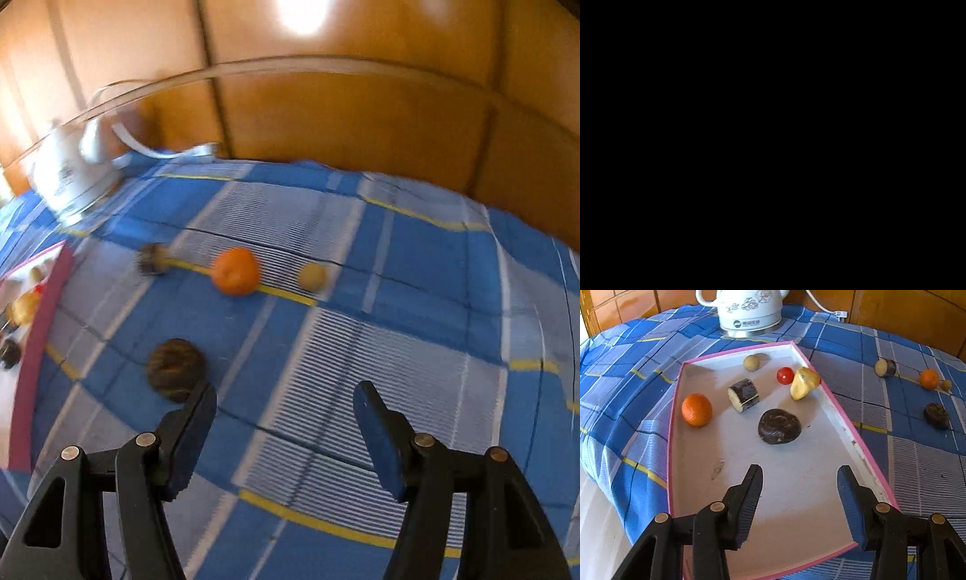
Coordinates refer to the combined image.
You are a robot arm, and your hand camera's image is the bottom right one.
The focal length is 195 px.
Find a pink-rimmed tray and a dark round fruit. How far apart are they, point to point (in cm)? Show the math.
Pink-rimmed tray: pixel (845, 432), depth ≈ 21.0 cm
Dark round fruit: pixel (779, 426), depth ≈ 19.6 cm
Gap across the image ≈ 7.1 cm
Depth gap = 21.0 - 19.6 = 1.4 cm
Distance = √(gap across the image² + depth gap²) = √(7.1² + 1.4²) = 7.2 cm
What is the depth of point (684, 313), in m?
0.524
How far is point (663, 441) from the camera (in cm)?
18.7
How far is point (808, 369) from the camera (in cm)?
23.7
